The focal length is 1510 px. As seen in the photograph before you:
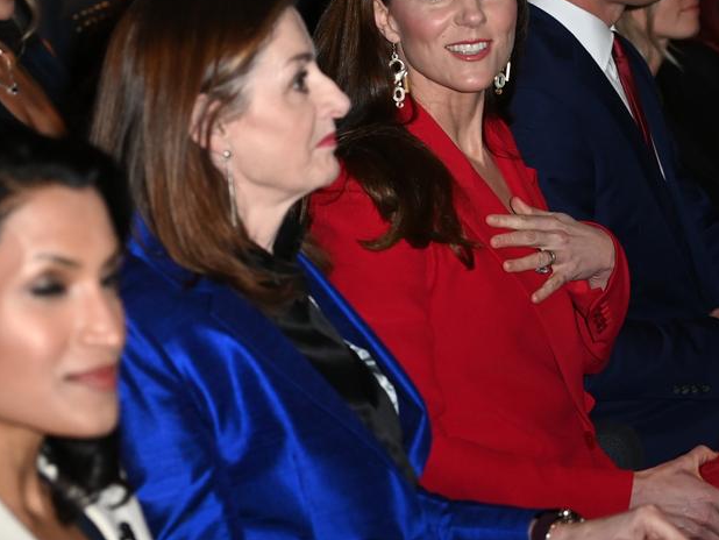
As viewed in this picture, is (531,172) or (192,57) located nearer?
(192,57)

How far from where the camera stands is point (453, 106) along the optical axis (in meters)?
2.46

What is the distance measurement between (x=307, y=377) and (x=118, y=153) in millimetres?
345

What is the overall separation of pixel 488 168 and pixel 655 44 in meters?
1.12

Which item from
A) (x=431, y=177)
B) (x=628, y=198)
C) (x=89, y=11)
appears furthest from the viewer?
(x=89, y=11)

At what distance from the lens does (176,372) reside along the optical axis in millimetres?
1717

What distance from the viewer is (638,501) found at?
217 centimetres

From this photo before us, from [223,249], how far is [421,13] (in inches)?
29.4

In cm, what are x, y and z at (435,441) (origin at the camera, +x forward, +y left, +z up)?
(206, -10, -23)

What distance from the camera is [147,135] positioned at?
1762 mm

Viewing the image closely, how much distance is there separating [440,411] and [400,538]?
0.93 ft

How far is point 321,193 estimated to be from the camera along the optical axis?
2.17 metres

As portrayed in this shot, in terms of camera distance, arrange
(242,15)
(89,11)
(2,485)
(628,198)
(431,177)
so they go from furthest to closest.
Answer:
1. (89,11)
2. (628,198)
3. (431,177)
4. (242,15)
5. (2,485)

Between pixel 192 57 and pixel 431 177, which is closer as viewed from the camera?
pixel 192 57

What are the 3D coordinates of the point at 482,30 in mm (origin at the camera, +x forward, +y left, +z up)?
(2376, -194, 378)

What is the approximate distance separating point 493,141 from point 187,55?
35.3 inches

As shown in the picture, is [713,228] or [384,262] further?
[713,228]

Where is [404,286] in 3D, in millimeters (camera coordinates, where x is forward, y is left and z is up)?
(2111, -63, -23)

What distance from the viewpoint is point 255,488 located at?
5.84 ft

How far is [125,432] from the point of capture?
5.52 feet

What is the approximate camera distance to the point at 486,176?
2.46m

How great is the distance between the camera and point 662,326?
267cm

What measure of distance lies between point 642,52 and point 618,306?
1.10 meters
